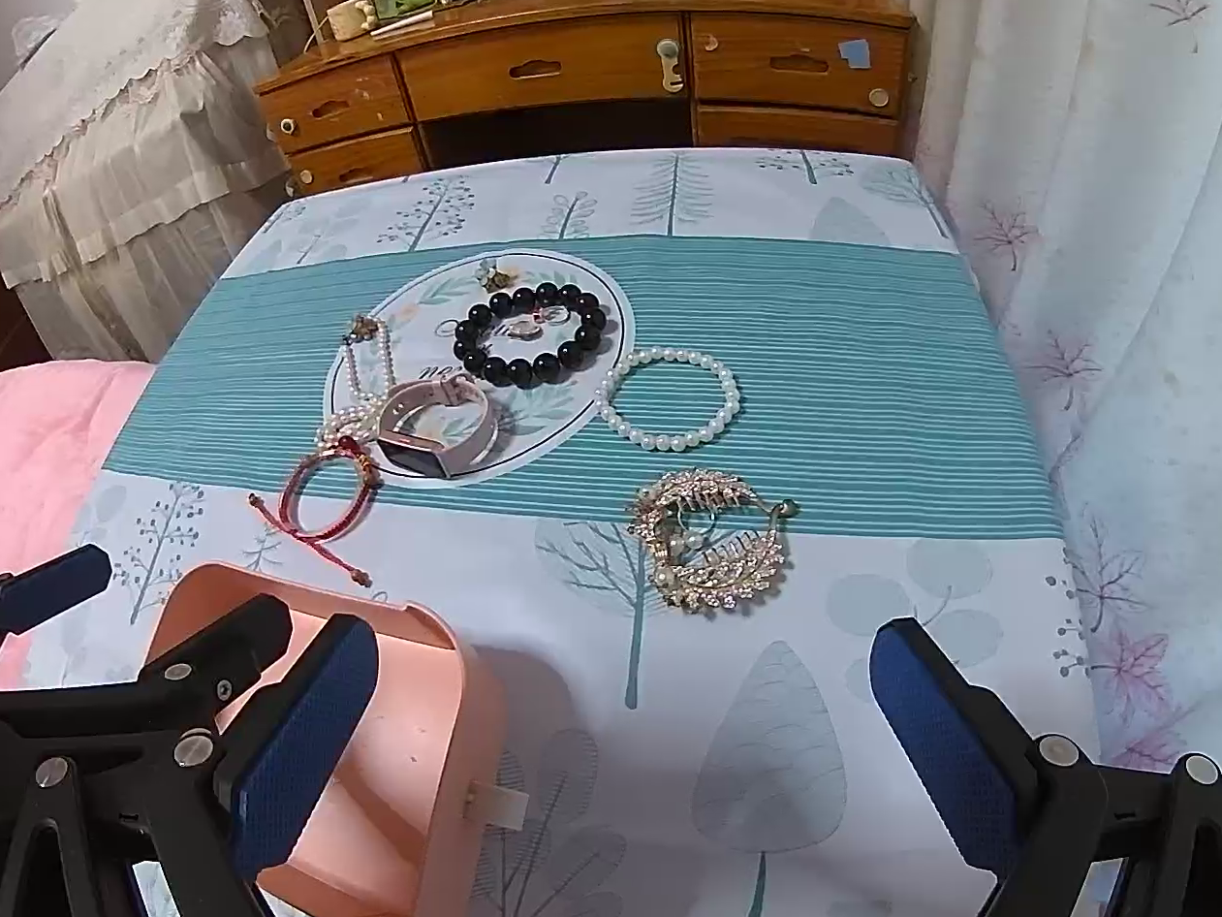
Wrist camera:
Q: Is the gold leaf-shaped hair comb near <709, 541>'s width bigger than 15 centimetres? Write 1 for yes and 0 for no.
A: 0
